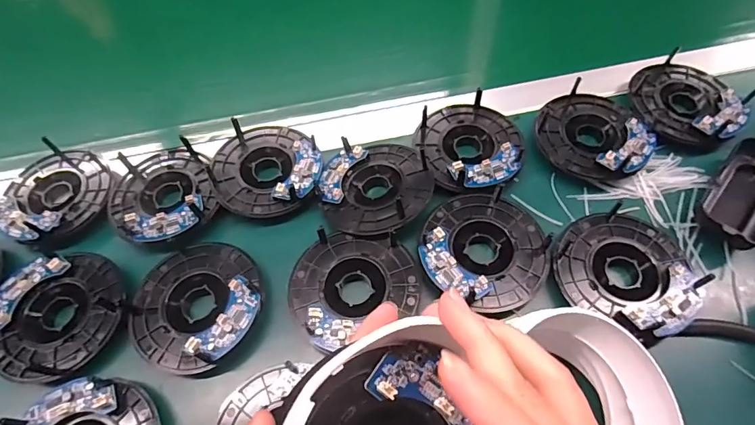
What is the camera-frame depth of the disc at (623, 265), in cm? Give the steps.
Edges: (560, 234), (694, 318)
Actual size across the line of sight ≈ 12.4 cm
Size in pixels = √((694 - 560)² + (318 - 234)²) = 158 px
Focal length ≈ 420 px
Depth = focal length × actual size / size in pixels = 420 × 12.4 / 158 = 33.0 cm
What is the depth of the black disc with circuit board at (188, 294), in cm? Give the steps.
Edges: (129, 307), (262, 307)
Actual size across the line of sight ≈ 10.4 cm
Size in pixels = 262 - 129 = 133 px
Depth = focal length × actual size / size in pixels = 420 × 10.4 / 133 = 32.8 cm
